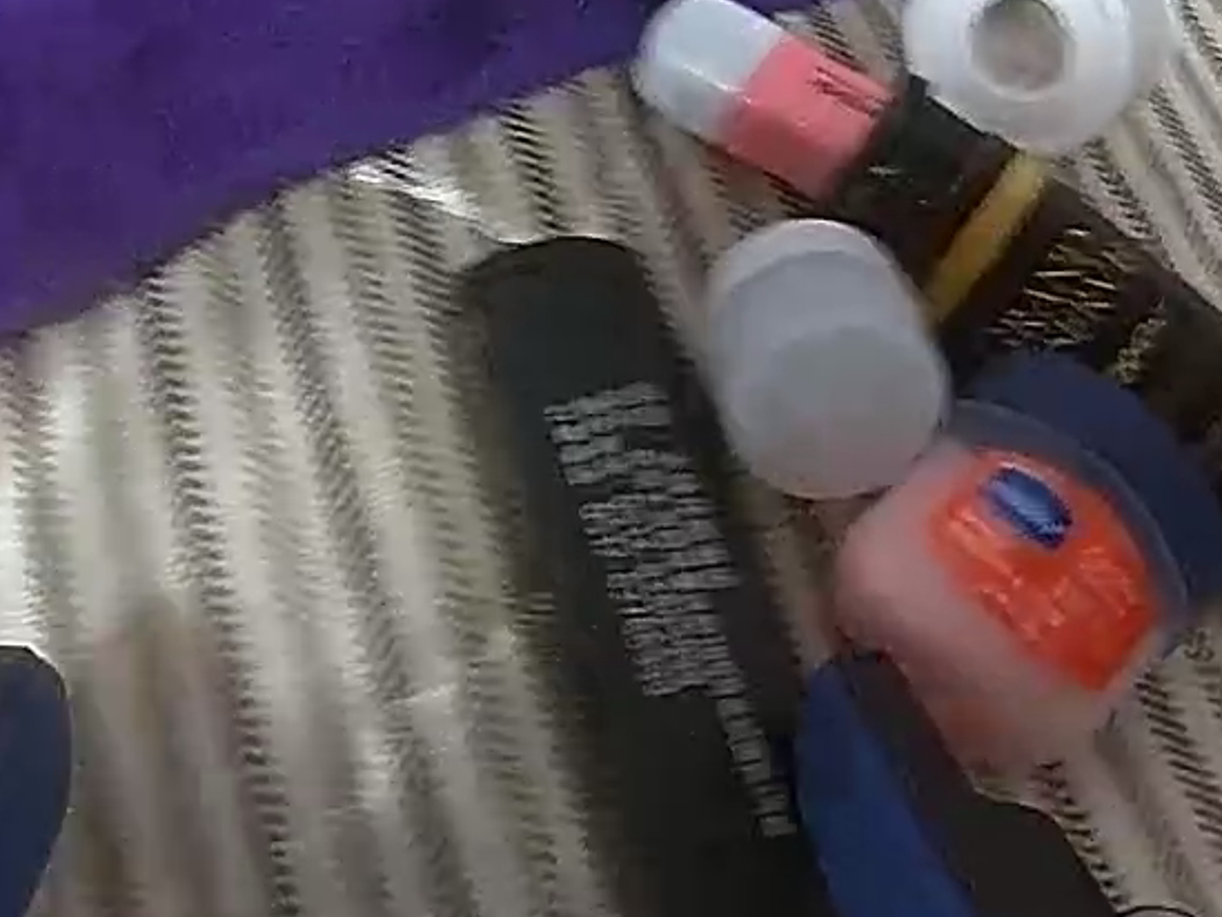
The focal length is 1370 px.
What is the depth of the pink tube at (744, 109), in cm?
17.0
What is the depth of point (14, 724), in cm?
10.3
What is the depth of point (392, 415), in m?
0.146
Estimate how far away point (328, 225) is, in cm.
15.8
